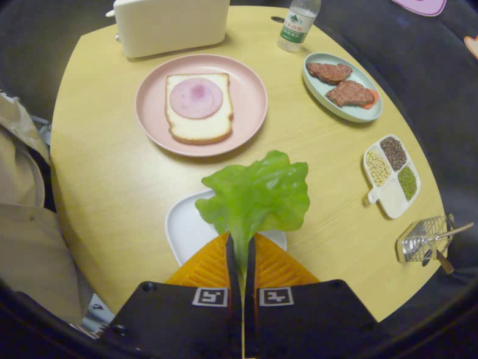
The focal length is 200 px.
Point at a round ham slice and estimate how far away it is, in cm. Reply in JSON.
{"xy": [196, 98], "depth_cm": 27.9}
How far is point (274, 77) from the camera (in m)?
0.364
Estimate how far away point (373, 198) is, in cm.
27.2
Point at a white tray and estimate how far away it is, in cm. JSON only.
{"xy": [183, 226], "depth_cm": 22.5}
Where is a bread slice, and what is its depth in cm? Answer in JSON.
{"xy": [198, 132], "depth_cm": 26.2}
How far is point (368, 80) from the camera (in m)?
0.386
